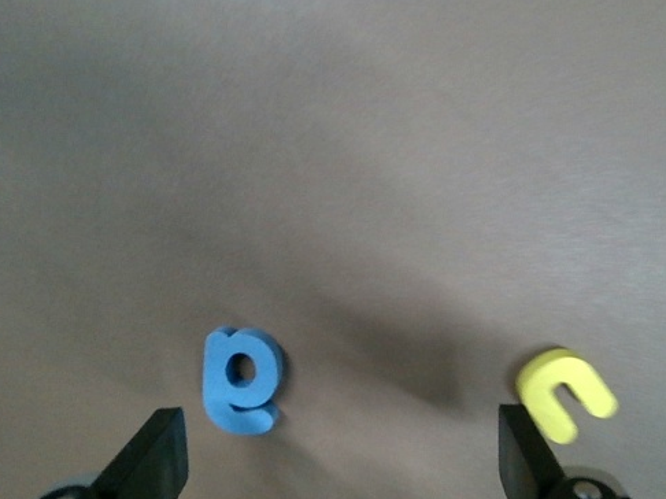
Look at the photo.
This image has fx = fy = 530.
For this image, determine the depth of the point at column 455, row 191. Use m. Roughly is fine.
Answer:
Estimated at 0.16 meters.
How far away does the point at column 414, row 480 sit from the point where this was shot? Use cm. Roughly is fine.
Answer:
Close to 18 centimeters.
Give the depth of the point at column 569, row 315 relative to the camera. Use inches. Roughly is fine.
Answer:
The depth is 6 inches.
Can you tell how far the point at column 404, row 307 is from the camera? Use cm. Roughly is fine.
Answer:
Close to 17 centimeters.
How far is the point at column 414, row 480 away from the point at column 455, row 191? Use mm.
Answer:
Around 96 millimeters, point to point.
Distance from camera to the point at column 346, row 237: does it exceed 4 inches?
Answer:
yes
